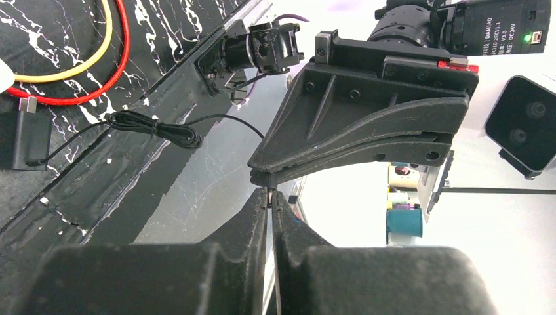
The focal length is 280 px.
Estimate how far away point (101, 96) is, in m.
0.32
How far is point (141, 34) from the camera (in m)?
0.37
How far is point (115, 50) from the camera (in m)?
0.34
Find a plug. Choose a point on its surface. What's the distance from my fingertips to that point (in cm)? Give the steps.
Where the fingertips would meet: pixel (268, 194), depth ≈ 14.9 cm
Plug: pixel (25, 127), depth ≈ 25.7 cm
Ahead = object depth − fingertip depth = 25.7 − 14.9 = 10.8 cm
Right of the fingertips ≈ -22.5 cm
Down from the fingertips ≈ -4.8 cm
Distance = √(ahead² + right² + down²) = √(10.8² + (-22.5)² + (-4.8)²) = 25.4 cm
